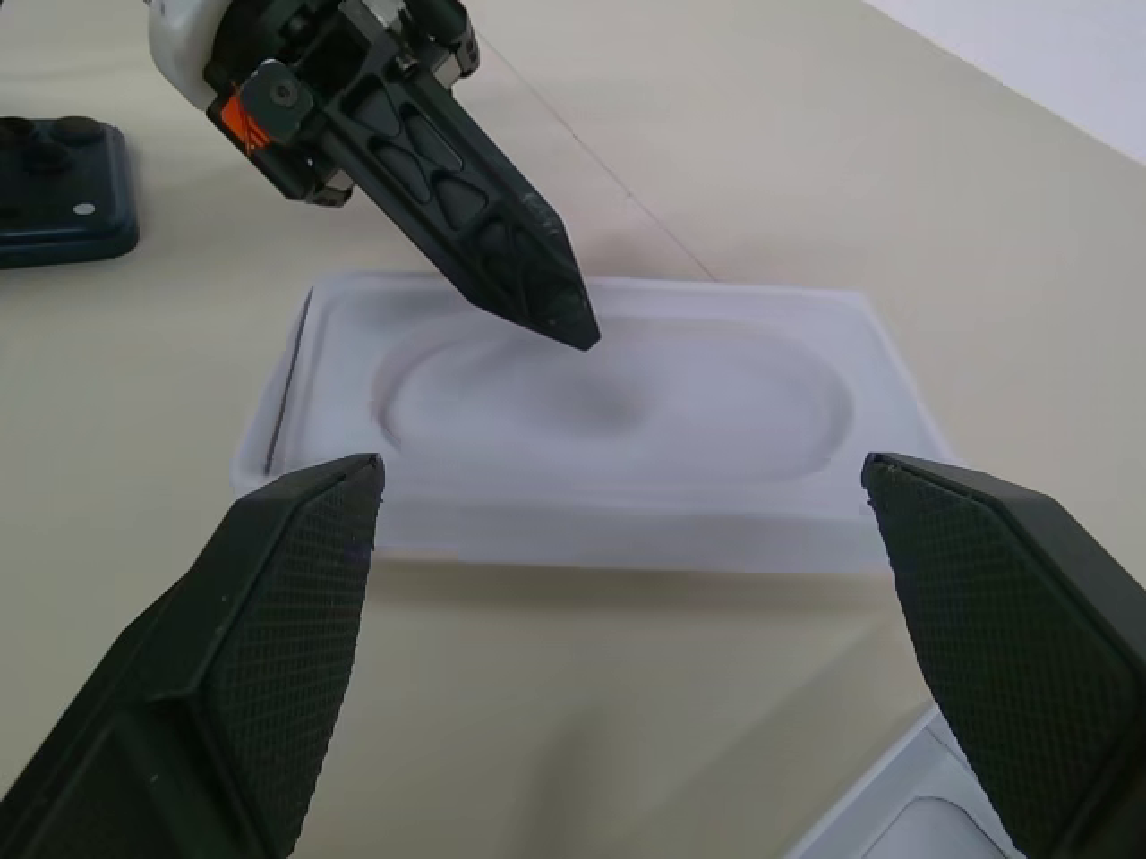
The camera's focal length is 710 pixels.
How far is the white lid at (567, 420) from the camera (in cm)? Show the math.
Real span: about 16.5 cm
Edges: (258, 410), (938, 434)
Span in the image = sqrt((938 - 258)^2 + (434 - 410)^2) = 680 px
Distance = focal length * real span / span in the image = 710 * 16.5 / 680 = 17.2 cm
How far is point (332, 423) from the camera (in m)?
0.158
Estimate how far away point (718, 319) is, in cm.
20.0
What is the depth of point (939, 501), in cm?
8.2
